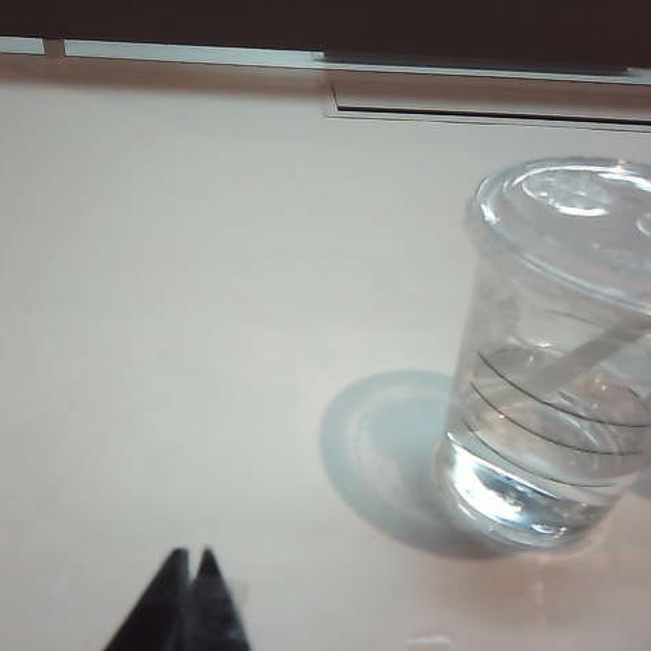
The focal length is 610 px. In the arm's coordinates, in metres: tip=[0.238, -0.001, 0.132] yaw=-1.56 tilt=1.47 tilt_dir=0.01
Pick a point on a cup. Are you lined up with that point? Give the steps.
Cup: at (562, 403)
Spot straight below the gripper: below the image
Gap right in the image ~ 0.101 m
Gap up in the image ~ 0.084 m
Image right, in the arm's axes = (cos(yaw), sin(yaw)) = (cos(-1.56), sin(-1.56)) = (0.011, -1.000)
Image up, in the arm's axes = (-sin(yaw), cos(yaw)) = (1.000, 0.011)
Move = gap right * image right + gap up * image up = 0.101 * (0.011, -1.000) + 0.084 * (1.000, 0.011) = (0.085, -0.100) m
Target = tip + move = (0.238, -0.001) + (0.085, -0.100) = (0.323, -0.101) m
Length of the move = sqrt(0.085**2 + (-0.100)**2) = 0.131 m
Lined up (within 0.02 m)? 0.131 >= 0.02, so no
